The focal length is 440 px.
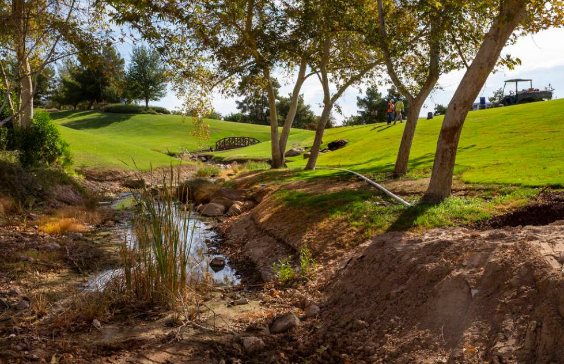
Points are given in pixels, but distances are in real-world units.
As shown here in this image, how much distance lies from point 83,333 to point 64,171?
16.5 metres

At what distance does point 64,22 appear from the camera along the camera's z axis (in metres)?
12.1

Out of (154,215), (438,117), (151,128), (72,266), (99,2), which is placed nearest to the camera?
(154,215)

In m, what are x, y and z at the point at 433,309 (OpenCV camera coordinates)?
(1.79, 1.51, 5.25)

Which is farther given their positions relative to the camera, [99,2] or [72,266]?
[99,2]

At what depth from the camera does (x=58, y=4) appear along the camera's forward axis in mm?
12688

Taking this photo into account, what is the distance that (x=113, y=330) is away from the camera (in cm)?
567

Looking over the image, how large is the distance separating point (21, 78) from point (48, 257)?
6.15m

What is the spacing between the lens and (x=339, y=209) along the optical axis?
10.5 metres

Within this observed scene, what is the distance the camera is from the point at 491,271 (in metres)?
5.19

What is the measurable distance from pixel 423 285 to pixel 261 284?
3418 mm

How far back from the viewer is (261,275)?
898cm

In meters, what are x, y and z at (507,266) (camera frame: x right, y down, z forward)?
(2.58, 0.97, 5.09)

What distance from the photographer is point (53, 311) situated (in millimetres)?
5859

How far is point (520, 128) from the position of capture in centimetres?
1994

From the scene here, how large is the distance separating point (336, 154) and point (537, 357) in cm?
2619

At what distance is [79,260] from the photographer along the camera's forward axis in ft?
30.7

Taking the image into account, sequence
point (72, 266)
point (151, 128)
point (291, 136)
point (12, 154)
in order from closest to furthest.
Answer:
1. point (72, 266)
2. point (12, 154)
3. point (291, 136)
4. point (151, 128)

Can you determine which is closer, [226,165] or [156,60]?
[226,165]

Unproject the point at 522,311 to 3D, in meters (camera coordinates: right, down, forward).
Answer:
(2.40, 1.30, 4.43)

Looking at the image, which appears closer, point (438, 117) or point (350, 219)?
point (350, 219)

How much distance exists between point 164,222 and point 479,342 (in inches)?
170

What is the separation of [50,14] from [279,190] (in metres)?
8.80
